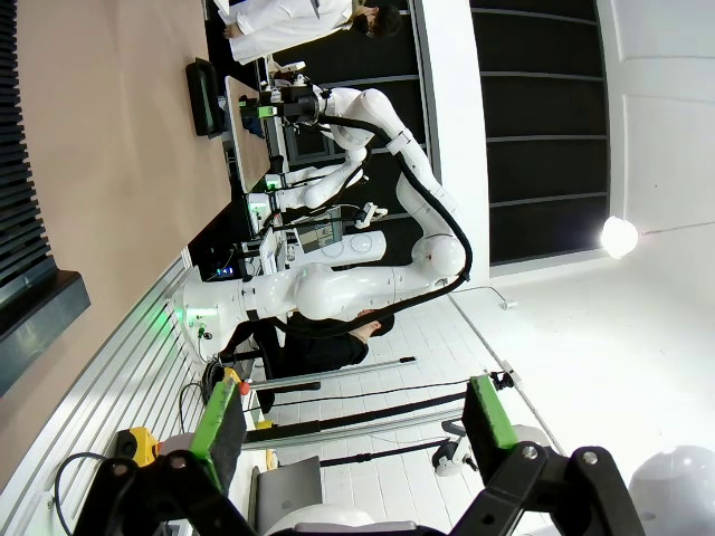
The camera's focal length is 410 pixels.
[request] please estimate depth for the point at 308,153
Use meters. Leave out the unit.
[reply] 4.97
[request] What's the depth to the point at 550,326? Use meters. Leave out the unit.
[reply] 4.29
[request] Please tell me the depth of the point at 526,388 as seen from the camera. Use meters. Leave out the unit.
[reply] 3.49
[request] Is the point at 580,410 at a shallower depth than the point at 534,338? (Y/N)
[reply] Y
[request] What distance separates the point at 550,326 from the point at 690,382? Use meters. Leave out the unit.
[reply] 1.81
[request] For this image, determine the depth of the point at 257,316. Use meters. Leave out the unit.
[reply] 1.02
